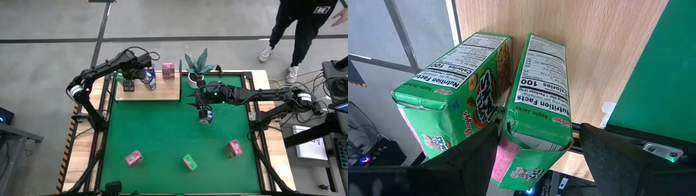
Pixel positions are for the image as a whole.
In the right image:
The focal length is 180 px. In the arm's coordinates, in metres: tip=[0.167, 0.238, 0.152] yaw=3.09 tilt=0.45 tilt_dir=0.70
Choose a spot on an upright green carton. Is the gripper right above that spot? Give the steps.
Upright green carton: pixel (541, 98)
Spot straight below the gripper: (539, 130)
Gap right in the image ~ -0.002 m
Gap up in the image ~ 0.018 m
Image right, in the arm's axes = (cos(yaw), sin(yaw)) = (cos(3.09), sin(3.09)) = (-0.999, 0.052)
Image up, in the arm's axes = (-sin(yaw), cos(yaw)) = (-0.052, -0.999)
Move = gap right * image right + gap up * image up = -0.002 * (-0.999, 0.052) + 0.018 * (-0.052, -0.999) = (0.001, -0.018) m
New position = tip + move = (0.167, 0.238) + (0.001, -0.018) = (0.168, 0.220) m
Length of the move = sqrt(0.001**2 + (-0.018)**2) = 0.018 m
Lined up (within 0.02 m)? 0.018 < 0.02, so yes
